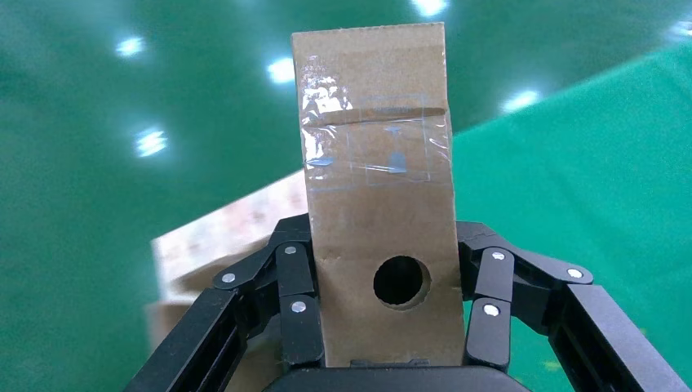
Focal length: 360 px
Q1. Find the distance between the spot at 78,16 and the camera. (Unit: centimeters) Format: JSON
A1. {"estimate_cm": 85.0}

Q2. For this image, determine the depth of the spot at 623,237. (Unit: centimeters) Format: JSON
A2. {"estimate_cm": 51.8}

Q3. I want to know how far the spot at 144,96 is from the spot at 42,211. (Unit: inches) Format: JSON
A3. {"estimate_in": 12.7}

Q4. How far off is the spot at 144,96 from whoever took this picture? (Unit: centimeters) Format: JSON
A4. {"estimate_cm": 75.6}

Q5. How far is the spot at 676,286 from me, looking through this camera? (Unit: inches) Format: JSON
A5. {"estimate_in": 19.3}

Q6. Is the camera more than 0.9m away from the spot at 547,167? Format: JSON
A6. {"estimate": false}

